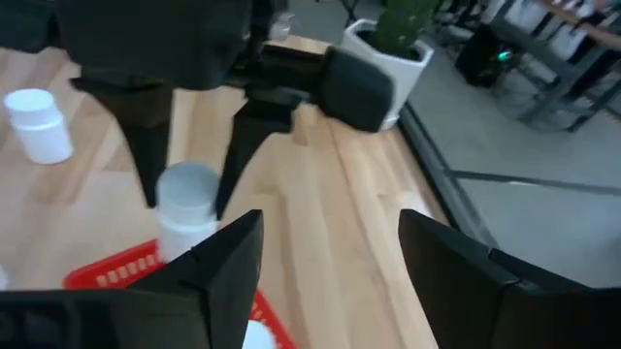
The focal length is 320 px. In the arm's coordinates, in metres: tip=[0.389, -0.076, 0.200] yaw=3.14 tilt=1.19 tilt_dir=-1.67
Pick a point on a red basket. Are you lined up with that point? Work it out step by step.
Red basket: pixel (117, 270)
Where the gripper would land if lowered vertically: below the picture
Offset right in the picture: about -0.122 m
Offset up in the picture: about 0.056 m
Picture right, in the arm's axes = (cos(yaw), sin(yaw)) = (cos(3.14), sin(3.14)) = (-1.000, 0.002)
Picture up, in the arm's axes = (-sin(yaw), cos(yaw)) = (-0.002, -1.000)
Move = offset right * picture right + offset up * picture up = -0.122 * (-1.000, 0.002) + 0.056 * (-0.002, -1.000) = (0.122, -0.056) m
Goal = tip + move = (0.389, -0.076) + (0.122, -0.056) = (0.511, -0.132) m
Length of the move = sqrt(0.122^2 + (-0.056)^2) = 0.134 m
Lined up (within 0.02 m)? 0.134 >= 0.02, so no
